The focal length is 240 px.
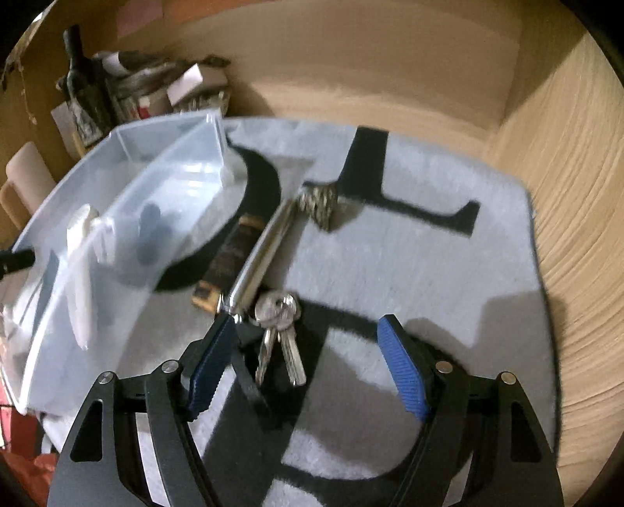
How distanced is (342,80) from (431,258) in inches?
11.06

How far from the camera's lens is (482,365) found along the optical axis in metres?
0.116

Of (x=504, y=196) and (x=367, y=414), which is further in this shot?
(x=504, y=196)

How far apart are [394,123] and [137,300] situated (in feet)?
1.265

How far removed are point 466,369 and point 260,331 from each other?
13.3 centimetres

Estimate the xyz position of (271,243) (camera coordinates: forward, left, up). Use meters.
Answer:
(0.166, 0.024, 0.011)

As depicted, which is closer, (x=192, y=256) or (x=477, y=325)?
(x=477, y=325)

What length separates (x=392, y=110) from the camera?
0.287 metres

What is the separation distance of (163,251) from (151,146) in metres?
0.135

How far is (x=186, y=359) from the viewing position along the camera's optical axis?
0.253 feet

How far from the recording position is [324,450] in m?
0.097

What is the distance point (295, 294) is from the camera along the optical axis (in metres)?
0.154

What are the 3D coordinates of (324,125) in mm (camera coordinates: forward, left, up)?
(284, -24, 177)

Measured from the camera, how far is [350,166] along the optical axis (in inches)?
9.17

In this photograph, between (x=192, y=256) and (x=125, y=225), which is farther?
(x=192, y=256)

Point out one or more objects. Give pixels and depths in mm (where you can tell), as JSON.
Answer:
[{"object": "dark strip", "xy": [231, 259], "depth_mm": 160}, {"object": "bin", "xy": [129, 179]}]

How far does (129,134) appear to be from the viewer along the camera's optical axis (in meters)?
0.195

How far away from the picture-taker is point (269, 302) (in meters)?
0.145
